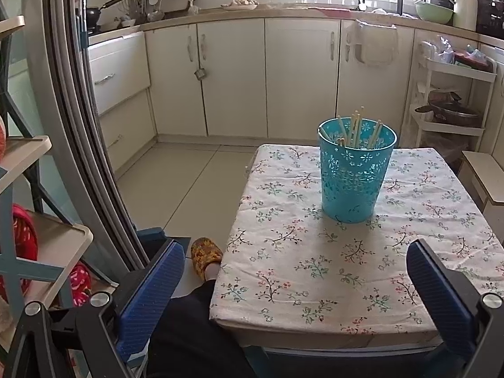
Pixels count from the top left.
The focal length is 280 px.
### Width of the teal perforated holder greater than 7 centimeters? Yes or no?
yes

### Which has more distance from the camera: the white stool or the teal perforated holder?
the white stool

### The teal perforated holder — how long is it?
19.4 centimeters

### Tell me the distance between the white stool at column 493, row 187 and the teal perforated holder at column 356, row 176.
77.9 centimeters

